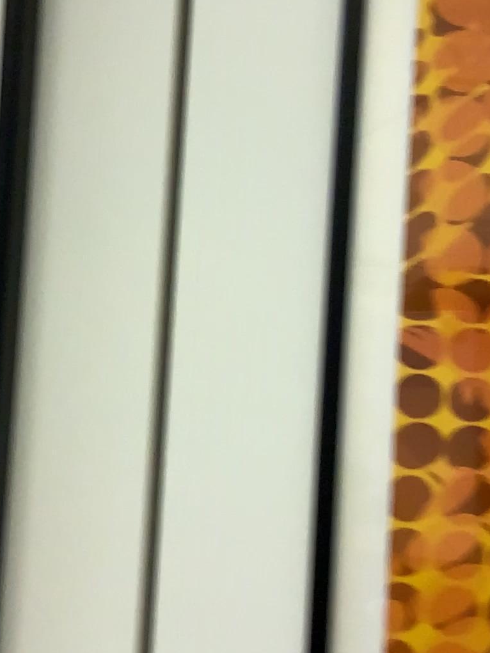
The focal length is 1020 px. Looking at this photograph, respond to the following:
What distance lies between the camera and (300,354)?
0.57m

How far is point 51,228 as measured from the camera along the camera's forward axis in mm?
604

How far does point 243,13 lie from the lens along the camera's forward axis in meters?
0.58

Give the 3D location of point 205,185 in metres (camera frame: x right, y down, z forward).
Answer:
(-0.02, -0.08, 0.58)

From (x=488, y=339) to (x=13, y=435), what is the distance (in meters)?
0.28

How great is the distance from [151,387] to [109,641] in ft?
0.48

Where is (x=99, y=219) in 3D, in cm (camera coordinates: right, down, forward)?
(-8, -6, 59)

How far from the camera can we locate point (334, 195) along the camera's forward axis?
565 millimetres

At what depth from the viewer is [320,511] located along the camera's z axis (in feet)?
1.80

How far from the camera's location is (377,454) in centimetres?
54

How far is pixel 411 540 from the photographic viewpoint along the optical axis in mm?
536

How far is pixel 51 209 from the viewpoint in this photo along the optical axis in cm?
60

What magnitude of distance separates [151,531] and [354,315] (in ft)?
0.56

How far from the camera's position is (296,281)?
0.57m

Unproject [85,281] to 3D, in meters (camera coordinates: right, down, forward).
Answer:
(-0.09, -0.03, 0.59)
